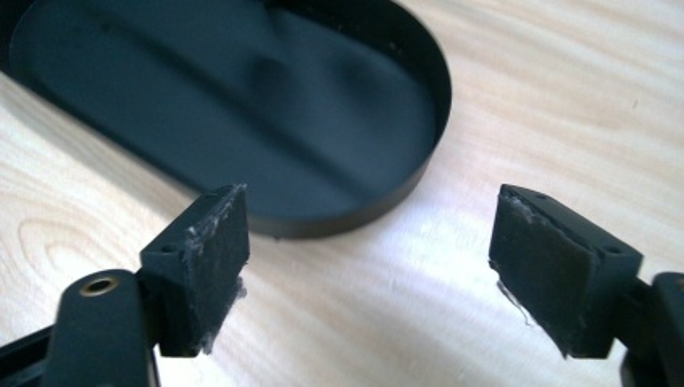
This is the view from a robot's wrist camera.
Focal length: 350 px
The camera sees pixel (x=237, y=329) at a depth of 6.1 inches.
The nearer to the camera, of pixel (x=336, y=112) and pixel (x=281, y=315), is pixel (x=281, y=315).
Between pixel (x=525, y=331) and pixel (x=491, y=181), the more distant from the lens is pixel (x=491, y=181).
The image puts pixel (x=383, y=41) at a depth of 8.7 inches.
The direct distance between pixel (x=525, y=331) and pixel (x=336, y=112) works out to 5.7 inches.
The estimated depth of pixel (x=234, y=65) from the camera is 8.5 inches.
